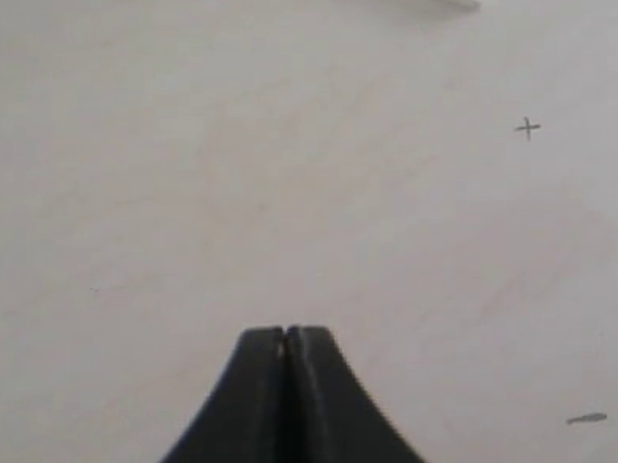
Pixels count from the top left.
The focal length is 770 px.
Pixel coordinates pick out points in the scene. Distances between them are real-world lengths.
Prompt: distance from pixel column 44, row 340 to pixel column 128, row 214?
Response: 0.050 m.

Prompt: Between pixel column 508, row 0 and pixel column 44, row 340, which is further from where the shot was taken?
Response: Pixel column 508, row 0.

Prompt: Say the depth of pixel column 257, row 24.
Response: 0.301 m.

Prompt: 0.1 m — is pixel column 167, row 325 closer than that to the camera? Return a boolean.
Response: False

